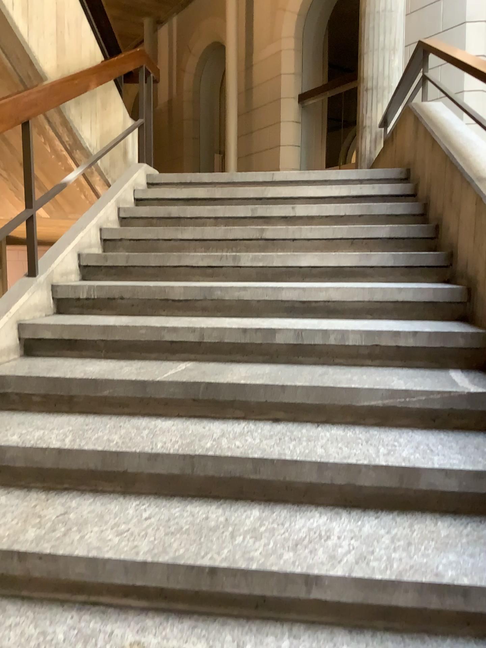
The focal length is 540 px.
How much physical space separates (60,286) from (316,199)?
1.83 meters

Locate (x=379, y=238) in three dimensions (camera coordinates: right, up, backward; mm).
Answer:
(804, 461, -3139)

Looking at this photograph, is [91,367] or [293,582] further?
[91,367]

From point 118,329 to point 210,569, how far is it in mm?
1274

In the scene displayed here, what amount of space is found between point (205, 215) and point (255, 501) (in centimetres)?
234

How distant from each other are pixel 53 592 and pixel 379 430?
42.8 inches

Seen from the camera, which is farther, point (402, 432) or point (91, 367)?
point (91, 367)

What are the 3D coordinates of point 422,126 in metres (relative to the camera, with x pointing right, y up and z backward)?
(1.14, 1.20, -3.39)

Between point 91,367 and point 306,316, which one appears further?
point 306,316

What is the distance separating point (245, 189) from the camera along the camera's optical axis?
3.86m

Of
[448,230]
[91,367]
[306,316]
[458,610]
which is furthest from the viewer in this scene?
[448,230]

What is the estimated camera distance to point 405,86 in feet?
14.2

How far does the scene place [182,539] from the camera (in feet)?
4.60

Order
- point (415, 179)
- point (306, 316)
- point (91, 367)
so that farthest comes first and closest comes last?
point (415, 179)
point (306, 316)
point (91, 367)

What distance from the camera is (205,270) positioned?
2947mm

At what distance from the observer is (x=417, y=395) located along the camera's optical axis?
1.87 metres

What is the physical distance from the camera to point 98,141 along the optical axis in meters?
3.64

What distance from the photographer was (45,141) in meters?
3.44

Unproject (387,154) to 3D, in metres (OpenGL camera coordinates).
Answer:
(1.17, 1.31, -4.33)

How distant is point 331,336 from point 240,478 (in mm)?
841

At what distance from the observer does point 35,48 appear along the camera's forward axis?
2830 millimetres

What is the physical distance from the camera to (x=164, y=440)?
1.73 meters

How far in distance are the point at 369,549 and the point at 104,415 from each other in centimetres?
104
